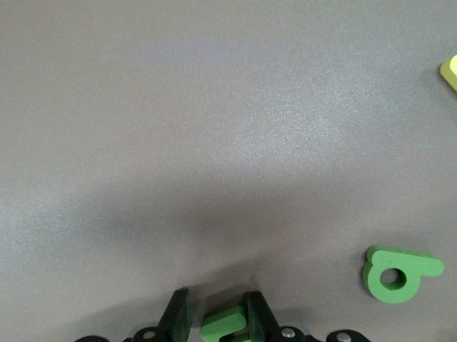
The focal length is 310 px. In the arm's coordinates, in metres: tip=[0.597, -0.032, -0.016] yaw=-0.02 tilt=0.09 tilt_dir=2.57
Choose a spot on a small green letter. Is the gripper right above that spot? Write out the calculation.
Small green letter: at (227, 335)
Going straight down, the gripper lands at: (219, 308)
Offset right in the image ~ 0.005 m
Offset up in the image ~ -0.008 m
Image right, in the arm's axes = (cos(yaw), sin(yaw)) = (cos(-0.02), sin(-0.02)) = (1.000, -0.020)
Image up, in the arm's axes = (-sin(yaw), cos(yaw)) = (0.020, 1.000)
Move = offset right * image right + offset up * image up = 0.005 * (1.000, -0.020) + (-0.008) * (0.020, 1.000) = (0.005, -0.008) m
New position = tip + move = (0.597, -0.032) + (0.005, -0.008) = (0.602, -0.040) m
Distance to move = sqrt(0.005**2 + (-0.008)**2) = 0.009 m
Lined up (within 0.02 m)? 0.009 < 0.02, so yes
